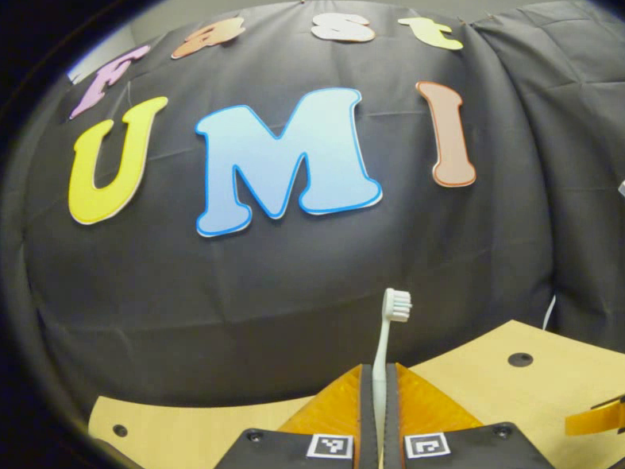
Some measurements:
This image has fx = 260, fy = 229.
Query: Find the distance between the spot at [242, 190] and the camera. (in centimeters) Answer in a sentence.
Result: The z-distance from the camera to the spot at [242, 190] is 50.7 cm.
Query: Measure the spot at [426, 162] to the spot at [426, 138], straight line. (in centimeters) Answer in a sentence.
Result: The straight-line distance between the spot at [426, 162] and the spot at [426, 138] is 7.6 cm.
Query: What's the range from the camera to the spot at [481, 224]? (in centimeters) Answer in a sentence.
Result: Along the camera's viewing axis, the spot at [481, 224] is 56.0 cm out.
Query: How far do you reckon the spot at [290, 350] is from the spot at [242, 190]? (in centimeters) Answer in a sentence.
Result: The vector from the spot at [290, 350] to the spot at [242, 190] has a length of 39.2 cm.
